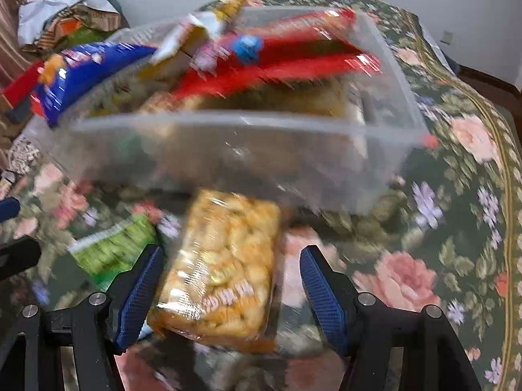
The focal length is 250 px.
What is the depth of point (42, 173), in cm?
22.9
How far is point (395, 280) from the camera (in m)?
0.11
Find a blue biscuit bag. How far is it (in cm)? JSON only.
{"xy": [85, 72], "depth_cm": 12.8}
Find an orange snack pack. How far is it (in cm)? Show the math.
Pixel: (226, 272)
Opposite edges: (176, 254), (273, 283)
Span in pixels = √((273 - 176)² + (283 - 254)²) = 101 px
Physical span ≈ 4.6 cm
Depth = focal length × physical span / span in pixels = 250 × 4.6 / 101 = 11.4 cm
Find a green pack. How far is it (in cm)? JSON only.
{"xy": [113, 248], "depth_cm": 13.3}
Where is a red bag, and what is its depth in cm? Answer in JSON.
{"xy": [278, 56], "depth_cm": 8.9}
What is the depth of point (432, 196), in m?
0.12
